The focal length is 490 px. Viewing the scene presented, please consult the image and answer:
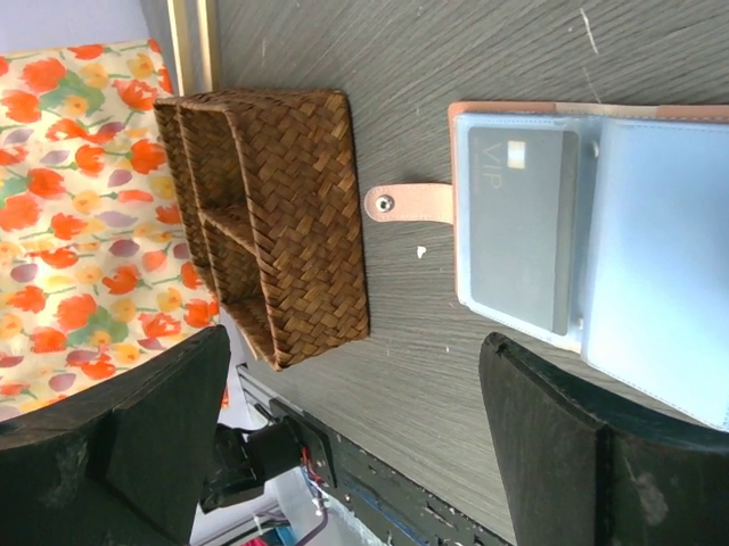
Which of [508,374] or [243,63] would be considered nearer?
[508,374]

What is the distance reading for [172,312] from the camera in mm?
581

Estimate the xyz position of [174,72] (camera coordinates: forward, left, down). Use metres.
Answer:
(0.589, 0.227, -0.241)

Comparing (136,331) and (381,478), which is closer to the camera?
(381,478)

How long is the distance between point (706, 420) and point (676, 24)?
4.97 inches

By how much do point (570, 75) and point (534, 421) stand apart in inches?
5.44

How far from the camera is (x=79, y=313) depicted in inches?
21.15

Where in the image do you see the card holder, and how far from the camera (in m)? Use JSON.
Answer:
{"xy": [671, 250], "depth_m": 0.156}

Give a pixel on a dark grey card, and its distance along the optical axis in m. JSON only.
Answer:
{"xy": [517, 222], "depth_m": 0.208}

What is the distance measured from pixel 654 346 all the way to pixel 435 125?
14.8 centimetres

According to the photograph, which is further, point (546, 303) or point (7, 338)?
point (7, 338)

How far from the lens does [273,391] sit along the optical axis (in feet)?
2.41

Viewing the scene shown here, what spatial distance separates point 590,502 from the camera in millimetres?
78

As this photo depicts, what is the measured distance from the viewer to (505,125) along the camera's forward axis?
200mm

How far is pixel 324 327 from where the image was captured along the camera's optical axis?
359mm

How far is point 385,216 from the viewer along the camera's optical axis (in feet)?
0.94

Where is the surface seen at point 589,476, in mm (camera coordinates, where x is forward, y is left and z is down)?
(78, -36, 32)

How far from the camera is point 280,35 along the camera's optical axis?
14.87 inches

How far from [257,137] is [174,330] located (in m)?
0.36
